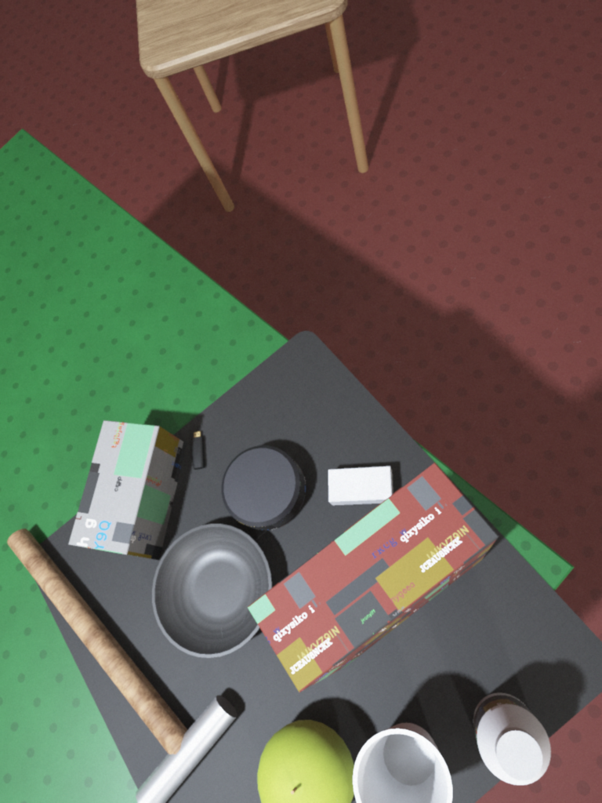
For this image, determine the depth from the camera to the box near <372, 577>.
37.6 cm

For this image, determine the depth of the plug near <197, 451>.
64.3 cm

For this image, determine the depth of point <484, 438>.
121.0 cm

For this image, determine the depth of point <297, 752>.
46.2 cm

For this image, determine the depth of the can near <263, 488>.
58.2 cm

